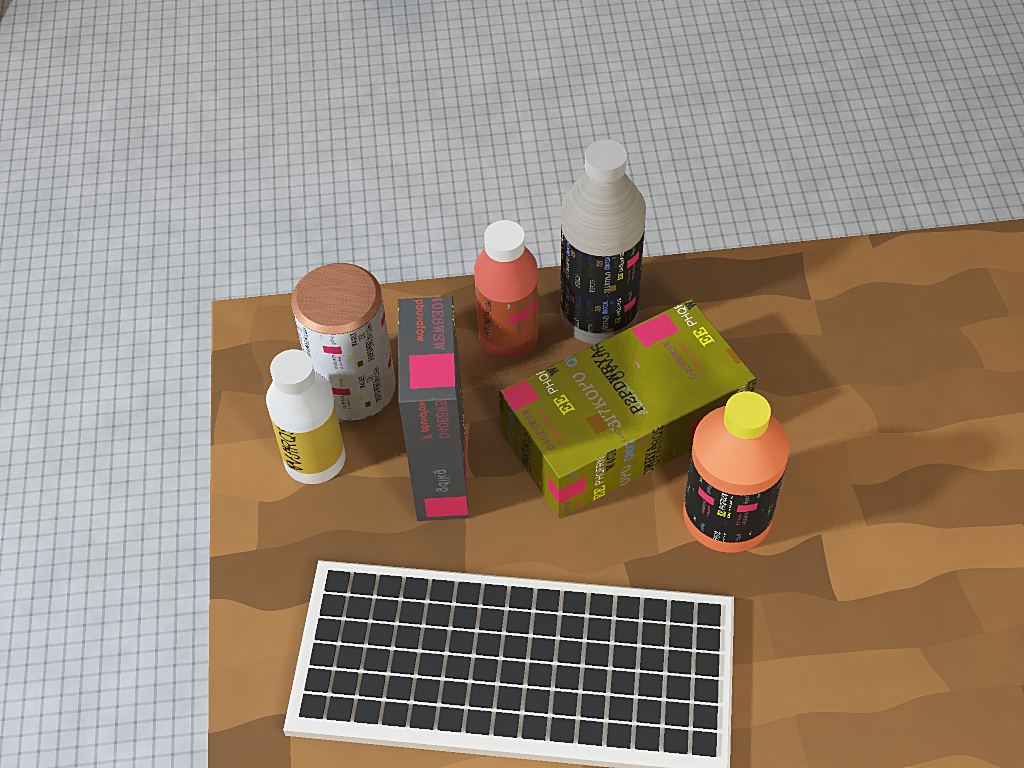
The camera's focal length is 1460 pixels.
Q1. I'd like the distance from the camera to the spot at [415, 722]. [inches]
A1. 38.8 in

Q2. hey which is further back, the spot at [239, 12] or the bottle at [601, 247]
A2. The spot at [239, 12]

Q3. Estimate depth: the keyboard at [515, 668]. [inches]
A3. 39.6 in

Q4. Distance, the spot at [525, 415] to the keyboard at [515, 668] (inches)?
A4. 7.3 in

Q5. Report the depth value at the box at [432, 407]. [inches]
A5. 38.1 in

